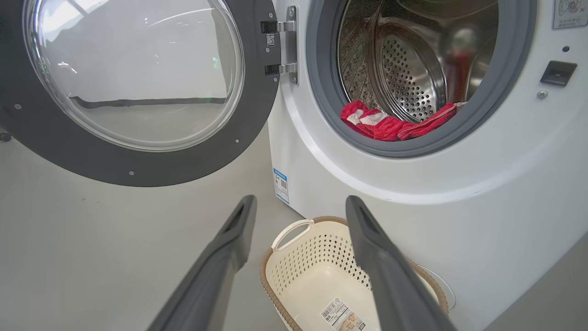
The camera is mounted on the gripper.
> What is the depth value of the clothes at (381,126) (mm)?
roughly 418mm
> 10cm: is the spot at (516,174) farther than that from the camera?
yes
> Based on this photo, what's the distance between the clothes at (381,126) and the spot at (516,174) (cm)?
roughly 21.1cm
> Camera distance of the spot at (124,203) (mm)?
roughly 746mm
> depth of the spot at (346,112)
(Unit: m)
roughly 0.442m
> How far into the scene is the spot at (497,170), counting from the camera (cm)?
roughly 26.6cm
